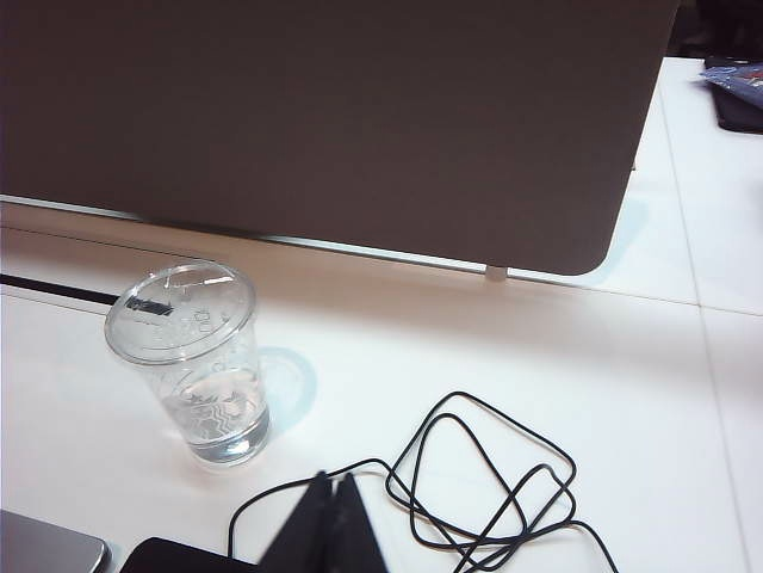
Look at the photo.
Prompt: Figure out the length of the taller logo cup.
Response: 15.3 centimeters

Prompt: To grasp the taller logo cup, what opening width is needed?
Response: 7.9 centimeters

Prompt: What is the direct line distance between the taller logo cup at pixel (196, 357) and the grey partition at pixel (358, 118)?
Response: 25.4 centimeters

